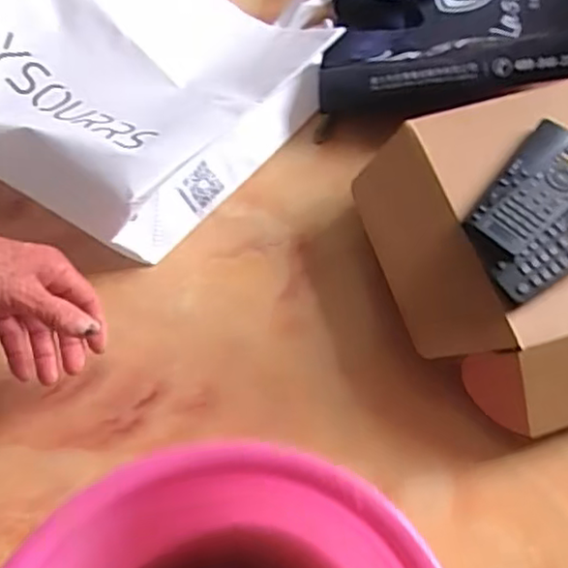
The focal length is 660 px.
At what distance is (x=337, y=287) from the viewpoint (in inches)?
25.72

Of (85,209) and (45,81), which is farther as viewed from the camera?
(45,81)

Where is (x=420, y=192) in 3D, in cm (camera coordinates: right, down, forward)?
(12.5, -8.4, 60.0)

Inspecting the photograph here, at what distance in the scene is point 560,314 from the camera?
0.522 meters

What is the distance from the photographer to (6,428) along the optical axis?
608 mm

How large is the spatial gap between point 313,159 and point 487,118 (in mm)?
194

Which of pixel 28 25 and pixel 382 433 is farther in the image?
pixel 28 25

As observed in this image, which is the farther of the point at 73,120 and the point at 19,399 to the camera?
the point at 73,120

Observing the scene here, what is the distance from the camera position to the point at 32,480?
58.7 centimetres

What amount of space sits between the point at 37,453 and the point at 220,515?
19.0 cm

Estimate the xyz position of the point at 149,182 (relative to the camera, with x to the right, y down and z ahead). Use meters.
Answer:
(-0.118, -0.089, 0.604)

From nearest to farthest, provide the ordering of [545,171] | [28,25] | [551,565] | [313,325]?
[551,565] → [545,171] → [313,325] → [28,25]

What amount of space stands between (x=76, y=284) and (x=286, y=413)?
21.1 cm

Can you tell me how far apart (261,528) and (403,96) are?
0.453 metres

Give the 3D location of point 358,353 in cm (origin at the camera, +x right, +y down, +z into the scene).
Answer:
(7.1, 6.6, 61.7)

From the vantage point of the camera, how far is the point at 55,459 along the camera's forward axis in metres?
0.591

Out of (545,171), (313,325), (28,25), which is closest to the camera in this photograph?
(545,171)

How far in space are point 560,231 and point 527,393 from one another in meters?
0.139

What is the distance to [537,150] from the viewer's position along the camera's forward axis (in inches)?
23.32

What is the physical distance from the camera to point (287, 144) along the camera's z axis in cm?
73.9

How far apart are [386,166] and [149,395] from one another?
0.306 meters

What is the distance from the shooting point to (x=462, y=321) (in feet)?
1.803

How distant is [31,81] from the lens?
0.722 meters
